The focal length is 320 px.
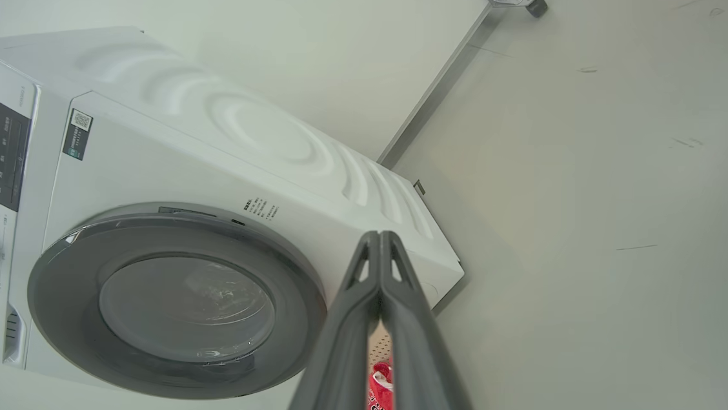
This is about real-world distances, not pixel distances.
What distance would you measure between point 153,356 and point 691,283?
0.81 meters

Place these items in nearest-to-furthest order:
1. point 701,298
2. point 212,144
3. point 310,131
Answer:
point 701,298 < point 212,144 < point 310,131

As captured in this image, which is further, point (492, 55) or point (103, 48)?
point (492, 55)

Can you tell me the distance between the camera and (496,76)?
73.6 cm

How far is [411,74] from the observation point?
91.9cm

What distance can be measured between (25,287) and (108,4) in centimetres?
63.1

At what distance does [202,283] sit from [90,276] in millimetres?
156

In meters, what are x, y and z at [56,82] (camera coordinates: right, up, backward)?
(-0.343, 0.136, -0.343)

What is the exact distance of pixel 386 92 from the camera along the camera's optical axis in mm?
930

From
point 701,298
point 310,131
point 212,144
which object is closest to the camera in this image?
point 701,298

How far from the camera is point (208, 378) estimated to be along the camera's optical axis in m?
0.60

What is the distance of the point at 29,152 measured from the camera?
0.36 metres

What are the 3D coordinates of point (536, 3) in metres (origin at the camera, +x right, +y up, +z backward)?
(0.335, 0.393, -0.614)

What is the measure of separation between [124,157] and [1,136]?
13.2 cm

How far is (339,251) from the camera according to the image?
0.51 m

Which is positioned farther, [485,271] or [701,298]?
[485,271]

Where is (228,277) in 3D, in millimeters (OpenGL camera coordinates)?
(-234, -125, -544)

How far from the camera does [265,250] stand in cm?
44.6

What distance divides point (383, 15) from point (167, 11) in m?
0.51

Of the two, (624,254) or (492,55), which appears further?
(492,55)

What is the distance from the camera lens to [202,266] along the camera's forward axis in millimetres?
519

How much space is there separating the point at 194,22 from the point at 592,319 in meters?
0.96

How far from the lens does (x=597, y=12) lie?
52.1 centimetres
